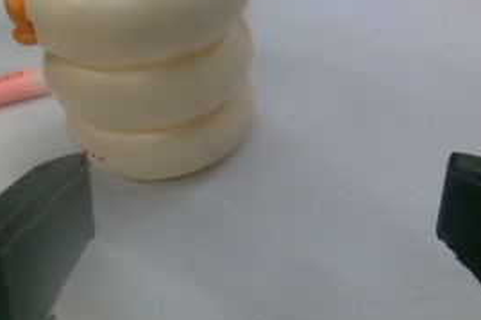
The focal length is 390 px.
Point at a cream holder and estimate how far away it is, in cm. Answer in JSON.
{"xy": [142, 34], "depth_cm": 14.0}
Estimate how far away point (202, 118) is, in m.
0.176
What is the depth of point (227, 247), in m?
0.164
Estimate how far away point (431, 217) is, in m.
0.170
